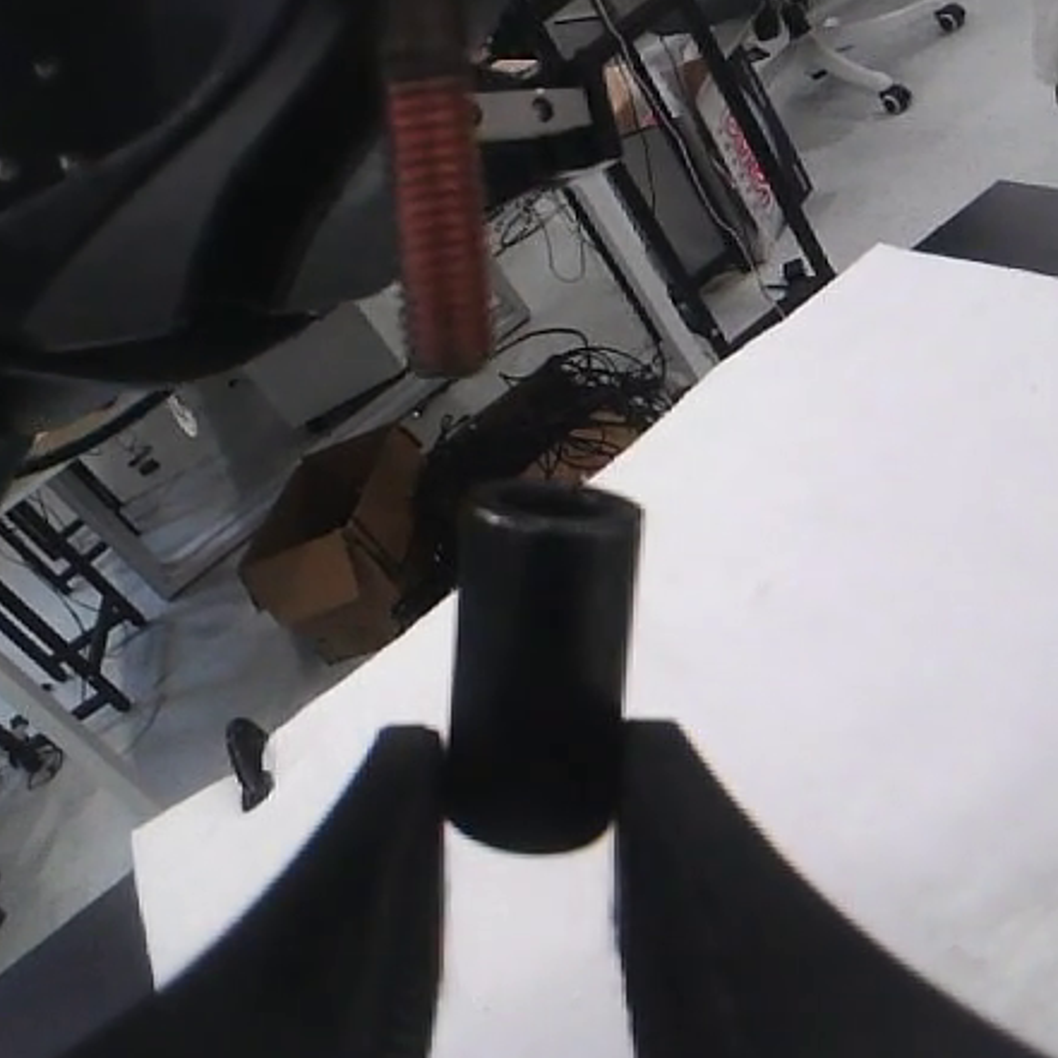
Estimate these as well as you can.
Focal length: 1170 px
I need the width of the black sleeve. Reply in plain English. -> 17 millimeters or so.
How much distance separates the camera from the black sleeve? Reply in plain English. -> Depth: 108 millimeters.
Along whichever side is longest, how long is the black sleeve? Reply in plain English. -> I'd guess 35 millimeters.
